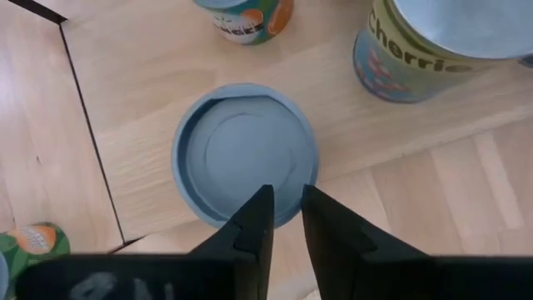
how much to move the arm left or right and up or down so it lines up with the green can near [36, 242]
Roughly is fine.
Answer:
left: 23 cm, down: 12 cm
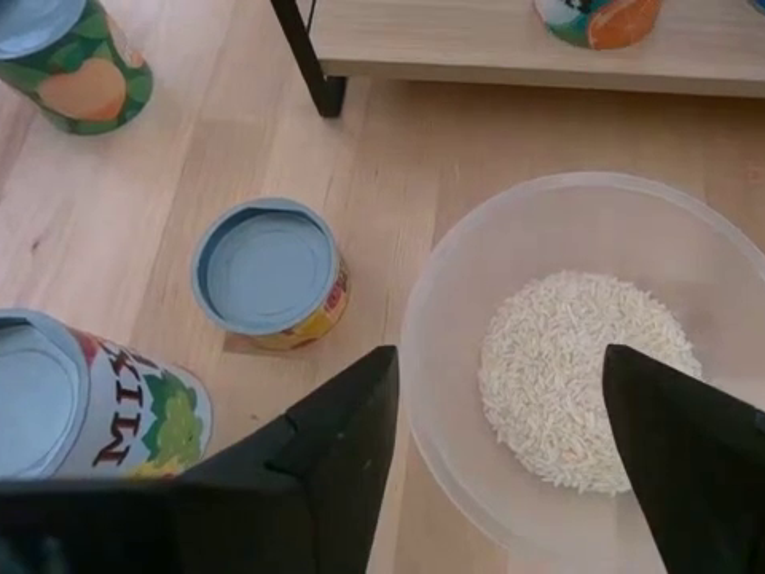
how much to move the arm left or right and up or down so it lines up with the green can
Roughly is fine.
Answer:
left: 20 cm, up: 8 cm
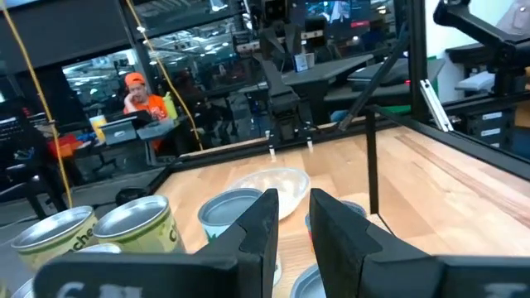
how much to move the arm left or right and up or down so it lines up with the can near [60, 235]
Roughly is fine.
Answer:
left: 21 cm, down: 10 cm
